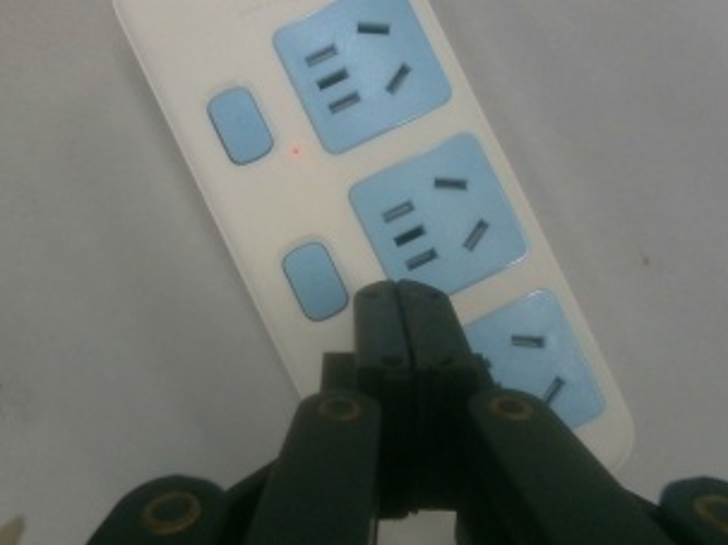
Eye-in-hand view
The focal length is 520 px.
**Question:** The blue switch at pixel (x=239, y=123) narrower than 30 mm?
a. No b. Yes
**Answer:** b

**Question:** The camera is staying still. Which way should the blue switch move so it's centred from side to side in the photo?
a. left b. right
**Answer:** b

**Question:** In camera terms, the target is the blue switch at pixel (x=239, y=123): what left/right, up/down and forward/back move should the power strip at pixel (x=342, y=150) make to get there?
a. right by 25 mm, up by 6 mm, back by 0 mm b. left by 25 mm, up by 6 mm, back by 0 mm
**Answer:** b

